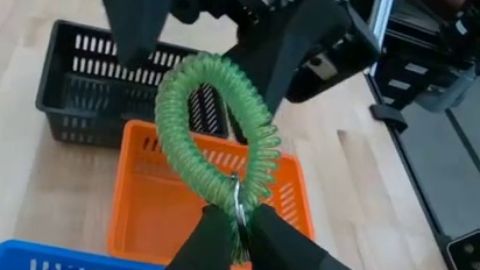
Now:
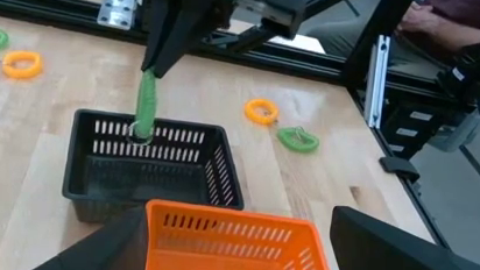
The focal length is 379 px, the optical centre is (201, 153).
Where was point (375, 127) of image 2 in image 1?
[370, 74]
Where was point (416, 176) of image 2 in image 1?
[404, 126]
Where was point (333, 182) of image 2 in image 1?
[321, 123]
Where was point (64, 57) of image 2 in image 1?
out of view
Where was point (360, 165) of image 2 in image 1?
[350, 111]
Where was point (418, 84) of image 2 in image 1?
[418, 34]
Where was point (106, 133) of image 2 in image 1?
[88, 49]
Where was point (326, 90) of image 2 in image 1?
hidden
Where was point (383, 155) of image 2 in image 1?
[374, 102]
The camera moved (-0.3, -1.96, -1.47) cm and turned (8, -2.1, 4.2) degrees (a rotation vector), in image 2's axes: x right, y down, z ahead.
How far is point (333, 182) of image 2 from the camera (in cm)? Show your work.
Match in image 1: (321, 123)
Lens distortion: small
Corrected for the turn = (321, 123) rotated by (-8, 2.1, -4.2) degrees = (335, 167)
Disparity in y = 167 − 182 = -15 px
Pixels from centre = 167 − 153 = 14 px
Depth = (focal length × move down − pixels from centre × move ahead) ÷ disparity = (379 × (-1.96) − 14 × (-1.47)) ÷ (-15) = (-742.84 − (-20.58)) ÷ (-15) = -722.26 ÷ (-15) = 48.2 cm
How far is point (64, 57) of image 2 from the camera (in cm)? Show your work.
Match in image 1: out of view, so can't triangulate
Estimated depth ≈ 51.8 cm
